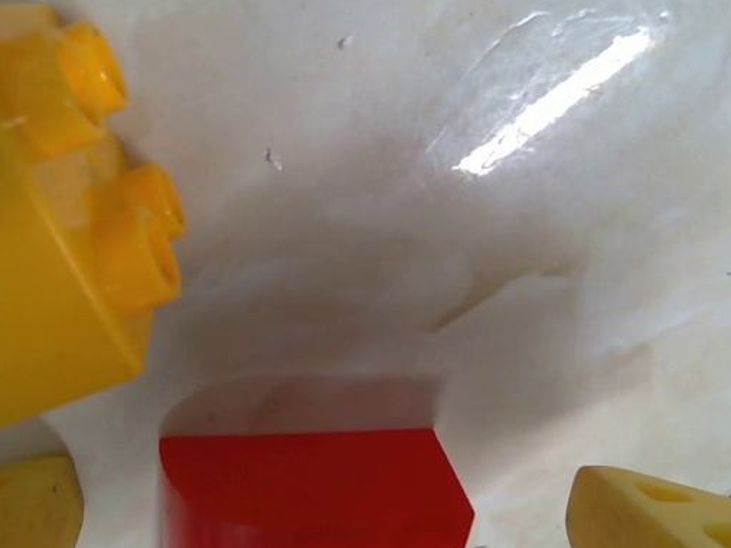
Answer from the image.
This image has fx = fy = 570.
Taken left-right from the claw, the single red brick is located 0.1 inches to the left.
The z-distance from the camera to the single red brick is 3.2 inches.
